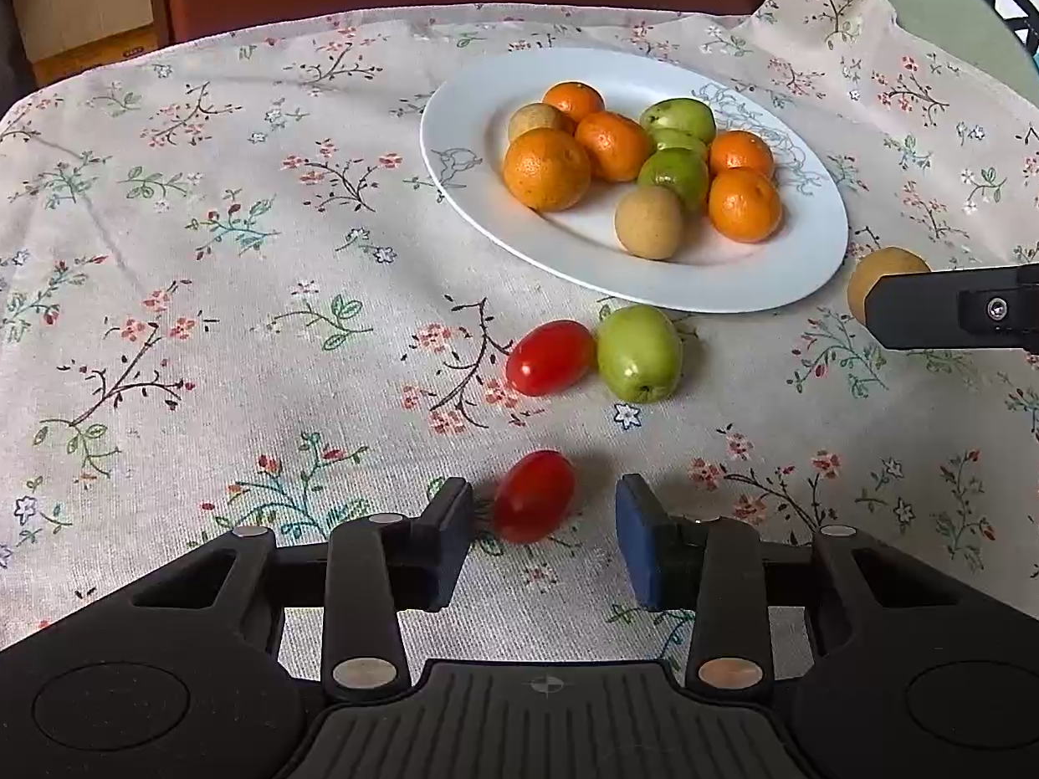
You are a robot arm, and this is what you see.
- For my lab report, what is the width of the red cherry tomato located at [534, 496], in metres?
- 0.027 metres
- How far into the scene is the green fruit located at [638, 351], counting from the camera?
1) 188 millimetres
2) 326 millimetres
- 1)
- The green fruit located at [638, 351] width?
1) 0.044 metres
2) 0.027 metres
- 2)
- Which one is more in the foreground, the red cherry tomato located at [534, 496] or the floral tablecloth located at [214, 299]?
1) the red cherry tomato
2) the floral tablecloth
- 1)
